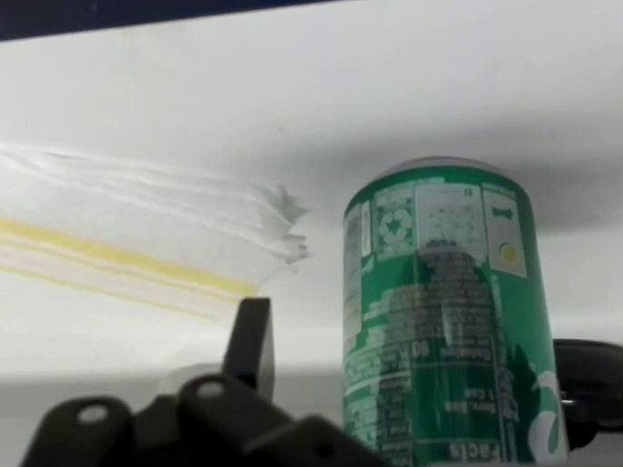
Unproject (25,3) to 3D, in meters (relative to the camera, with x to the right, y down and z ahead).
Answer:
(-0.067, -0.054, 0.159)

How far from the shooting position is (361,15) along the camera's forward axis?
144 mm

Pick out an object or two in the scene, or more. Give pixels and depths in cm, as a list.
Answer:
- green can (443,317): 16.5 cm

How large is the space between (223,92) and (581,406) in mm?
234

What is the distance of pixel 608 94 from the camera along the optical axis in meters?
0.162

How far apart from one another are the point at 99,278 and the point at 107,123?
0.096 m

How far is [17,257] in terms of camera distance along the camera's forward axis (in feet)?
0.800

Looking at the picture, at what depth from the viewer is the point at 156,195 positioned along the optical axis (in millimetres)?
207

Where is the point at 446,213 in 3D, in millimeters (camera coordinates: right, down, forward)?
(36, -5, 177)

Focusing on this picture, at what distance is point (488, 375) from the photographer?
15.8cm

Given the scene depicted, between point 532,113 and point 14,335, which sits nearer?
point 532,113

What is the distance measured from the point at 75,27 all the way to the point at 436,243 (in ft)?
0.332

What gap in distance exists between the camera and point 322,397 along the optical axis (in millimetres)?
399

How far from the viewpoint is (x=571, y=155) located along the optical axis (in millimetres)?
184

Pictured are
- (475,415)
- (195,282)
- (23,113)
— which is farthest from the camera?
(195,282)

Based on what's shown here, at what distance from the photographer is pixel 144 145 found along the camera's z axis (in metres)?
0.186

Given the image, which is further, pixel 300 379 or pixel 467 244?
pixel 300 379

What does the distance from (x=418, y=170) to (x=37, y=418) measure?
0.387 m
